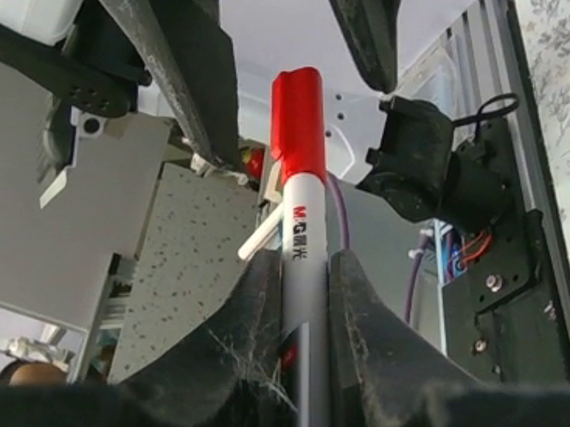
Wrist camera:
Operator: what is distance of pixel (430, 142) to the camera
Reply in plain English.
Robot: About 56 centimeters from the camera.
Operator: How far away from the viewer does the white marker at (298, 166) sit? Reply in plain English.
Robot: Approximately 16 centimeters.
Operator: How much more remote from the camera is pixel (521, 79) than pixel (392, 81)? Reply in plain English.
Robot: That's about 51 centimeters.
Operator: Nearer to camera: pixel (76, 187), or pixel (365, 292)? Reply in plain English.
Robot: Pixel (365, 292).
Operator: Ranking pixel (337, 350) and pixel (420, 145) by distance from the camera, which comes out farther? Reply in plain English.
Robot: Probably pixel (420, 145).
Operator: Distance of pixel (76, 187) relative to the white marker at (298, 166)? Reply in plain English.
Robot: Best guess: 252 centimeters.
